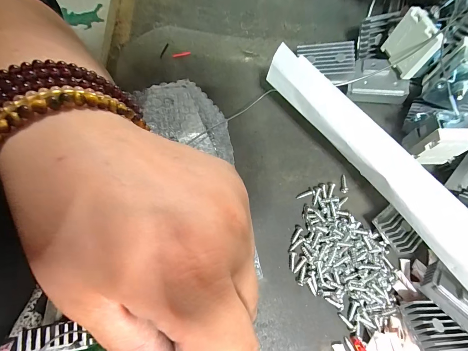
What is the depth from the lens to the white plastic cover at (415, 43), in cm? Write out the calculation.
Edges: (432, 20), (393, 69)
True span across the line of sight ≈ 4.6 cm
Span in the image = √((432 − 393)² + (69 − 20)²) = 63 px
Focal length ≈ 250 px
Depth = focal length × true span / span in the image = 250 × 4.6 / 63 = 18.3 cm
